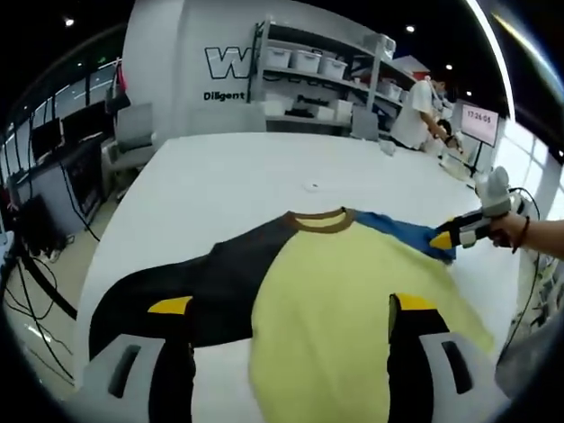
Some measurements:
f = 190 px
Q: From where this photo was taken, how far away is the white table at pixel <235, 173>?
A: ~19.3 inches
Q: Please give distance of the chair at pixel <132, 133> from the black sleeve at pixel <182, 284>.
A: ~81.9 inches
Q: Tell me: the chair at pixel <132, 133> or the black sleeve at pixel <182, 284>, which is nearer the camera?
A: the black sleeve
Q: distance from camera to the brown collar at pixel <318, 219>?
A: ~13.8 inches
Q: How far into the scene is the point at <318, 99>, counting from the camera?
A: ~98.3 inches
Q: Which is farther out, the point at <385, 335> or the point at <212, 364>?
A: the point at <385, 335>
